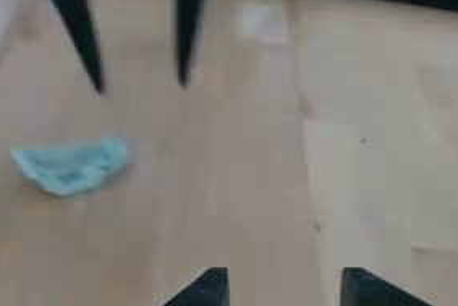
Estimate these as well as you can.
Tell me how long the pale green packet at pixel (70, 169) is, end to end. (in cm) Return JSON. Answer: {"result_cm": 5}
Please tell me the depth of the pale green packet at pixel (70, 169) as seen from the camera. (in cm) Return JSON. Answer: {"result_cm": 26}
